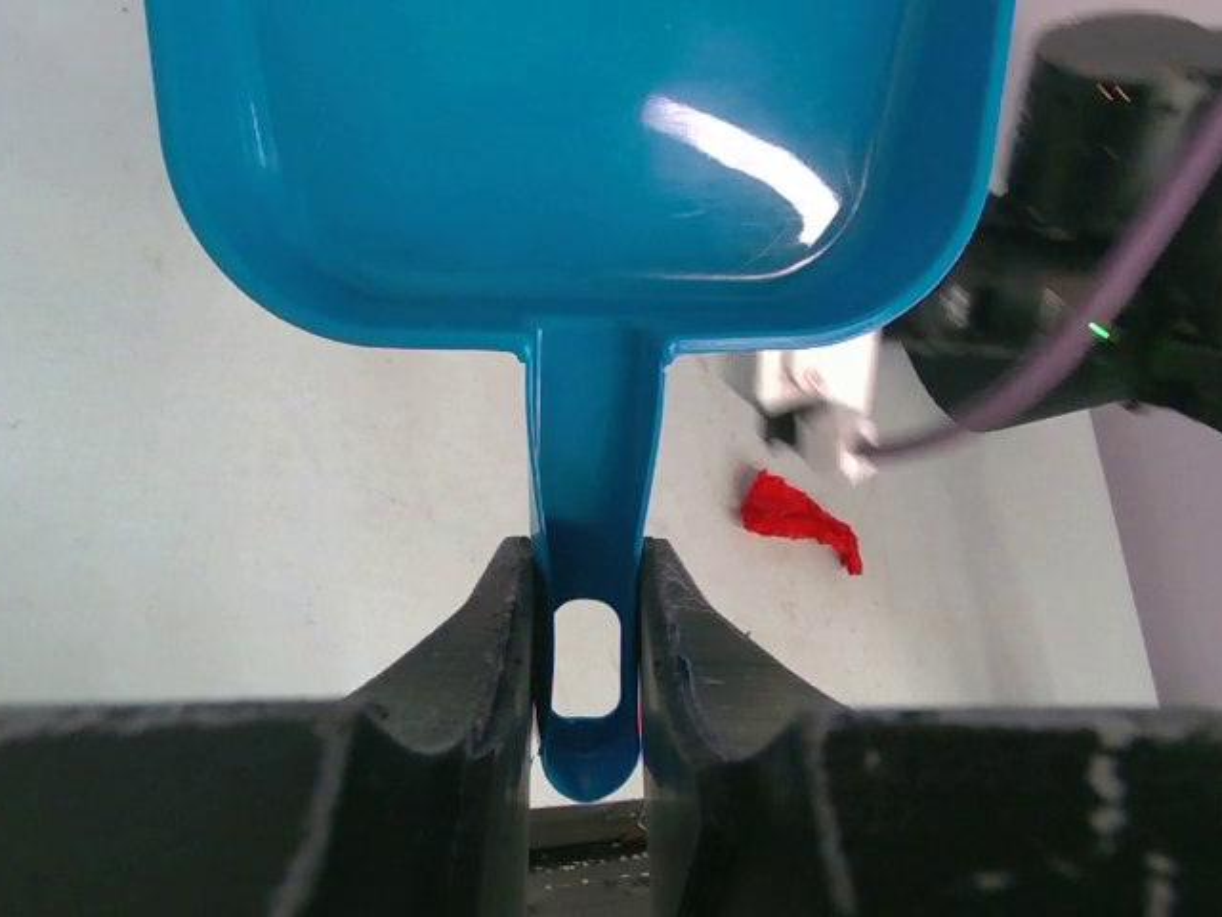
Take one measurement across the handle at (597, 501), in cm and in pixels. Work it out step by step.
Actual size ≈ 7.3 cm
Edge pixels: (597, 325), (597, 797)
Size in the image = 797 - 325 = 472 px
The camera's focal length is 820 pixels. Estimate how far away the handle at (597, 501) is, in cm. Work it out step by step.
Distance = focal length * actual size / size in the image = 820 * 7.3 / 472 = 12.7 cm
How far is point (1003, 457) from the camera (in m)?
0.771
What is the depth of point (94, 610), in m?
0.309
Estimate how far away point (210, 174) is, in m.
0.112
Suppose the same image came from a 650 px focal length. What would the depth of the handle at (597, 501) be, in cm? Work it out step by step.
Distance = focal length * actual size / size in the image = 650 * 7.3 / 472 = 10.1 cm
